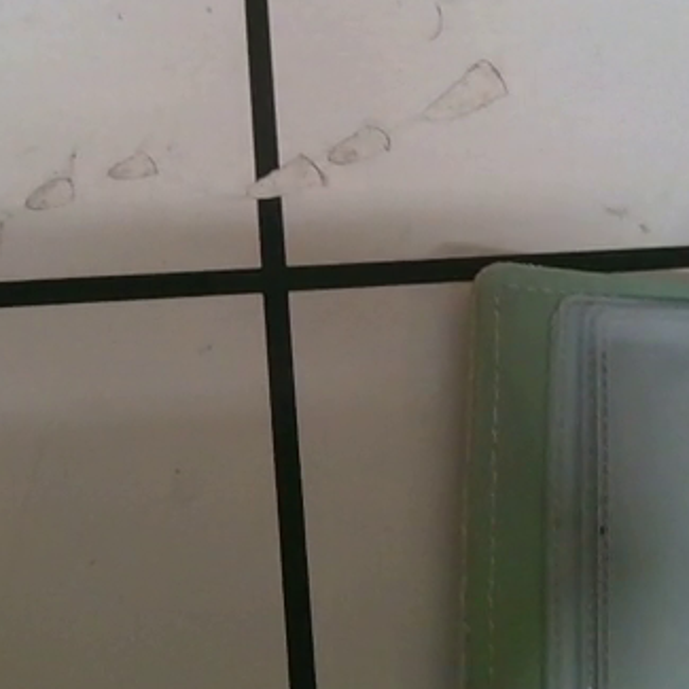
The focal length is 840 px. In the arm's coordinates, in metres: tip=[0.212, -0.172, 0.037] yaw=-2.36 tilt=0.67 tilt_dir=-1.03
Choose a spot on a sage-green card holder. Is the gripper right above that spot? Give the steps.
Sage-green card holder: pixel (539, 539)
Going straight down, the gripper lands at: (273, 515)
Offset right in the picture ≈ 0.041 m
Offset up in the picture ≈ -0.004 m
Picture right, in the arm's axes = (cos(yaw), sin(yaw)) = (cos(-2.36), sin(-2.36)) = (-0.710, -0.704)
Picture up, in the arm's axes = (-sin(yaw), cos(yaw)) = (0.704, -0.710)
Move = offset right × picture right + offset up × picture up = 0.041 × (-0.710, -0.704) + (-0.004) × (0.704, -0.710) = (-0.032, -0.026) m
Goal = tip + move = (0.212, -0.172) + (-0.032, -0.026) = (0.180, -0.198) m
Distance to move = √((-0.032)² + (-0.026)²) = 0.041 m
Lined up (within 0.02 m)? 0.041 ≥ 0.02, so no
